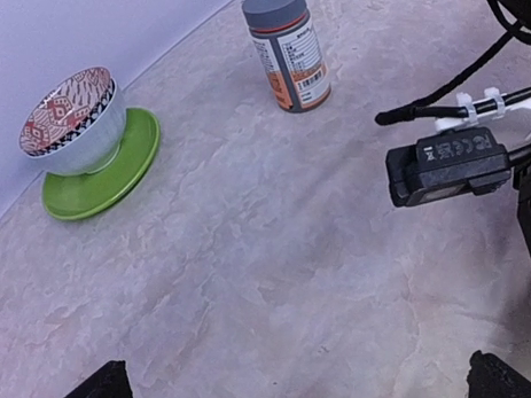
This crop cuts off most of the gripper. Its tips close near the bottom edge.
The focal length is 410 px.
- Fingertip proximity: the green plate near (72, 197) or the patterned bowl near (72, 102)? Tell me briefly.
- The green plate, it's closer.
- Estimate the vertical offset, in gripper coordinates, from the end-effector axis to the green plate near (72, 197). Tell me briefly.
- It's 0.089 m down.
